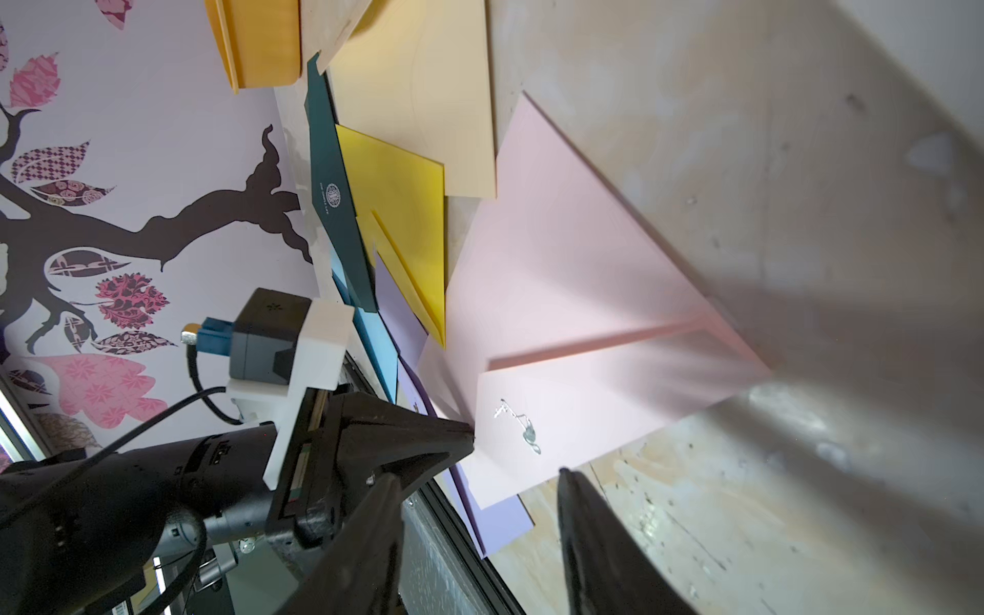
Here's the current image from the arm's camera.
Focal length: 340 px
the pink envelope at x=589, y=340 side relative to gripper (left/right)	right
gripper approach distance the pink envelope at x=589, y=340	1.8 inches
